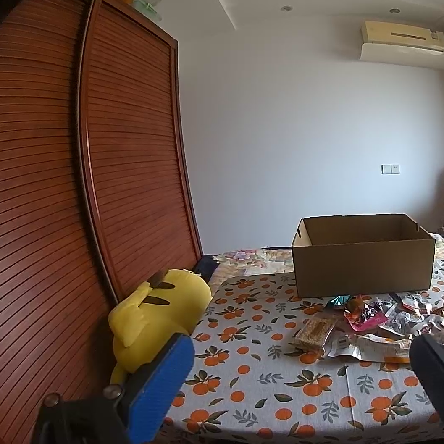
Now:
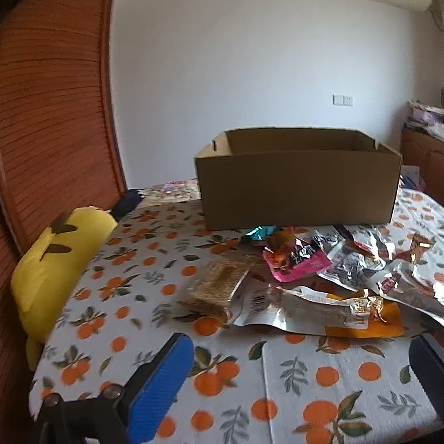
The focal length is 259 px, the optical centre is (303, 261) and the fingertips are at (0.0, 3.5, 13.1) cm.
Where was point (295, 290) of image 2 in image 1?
[365, 336]
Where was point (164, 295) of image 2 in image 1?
[275, 340]
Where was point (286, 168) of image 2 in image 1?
[355, 255]
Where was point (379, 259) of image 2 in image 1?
[420, 315]
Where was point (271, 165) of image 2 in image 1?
[345, 253]
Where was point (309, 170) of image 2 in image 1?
[371, 256]
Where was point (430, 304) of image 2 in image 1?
out of view
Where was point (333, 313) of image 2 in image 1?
[389, 348]
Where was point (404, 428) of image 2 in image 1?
[431, 412]
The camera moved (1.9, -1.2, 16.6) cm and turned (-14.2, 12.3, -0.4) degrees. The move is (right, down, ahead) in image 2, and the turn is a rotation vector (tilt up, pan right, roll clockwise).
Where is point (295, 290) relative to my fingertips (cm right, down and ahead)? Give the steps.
In image 1: (365, 336)
Lens distortion: too large to triangulate
Depth by eye ≈ 27.4 cm
Right of the camera = (x - centre x) * depth / focal length = (295 - 303) * 27.4 / 259 = -0.8 cm
Down from the camera = (y - centre y) * depth / focal length = (290 - 261) * 27.4 / 259 = 3.1 cm
Offset = (right, down, depth) - fingertips = (-0.8, 3.1, 27.4) - (0.0, 3.5, 13.1) = (-0.8, -0.4, 14.3) cm
Between the fingers? no
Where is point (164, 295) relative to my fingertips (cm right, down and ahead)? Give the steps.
In image 1: (275, 340)
Lens distortion: too large to triangulate
Depth by eye ≈ 27.5 cm
Right of the camera ≈ -16.5 cm
Down from the camera ≈ 4.0 cm
Offset = (right, down, depth) - fingertips = (-16.5, 4.0, 27.5) - (0.0, 3.5, 13.1) = (-16.5, 0.5, 14.4) cm
Between the fingers? no
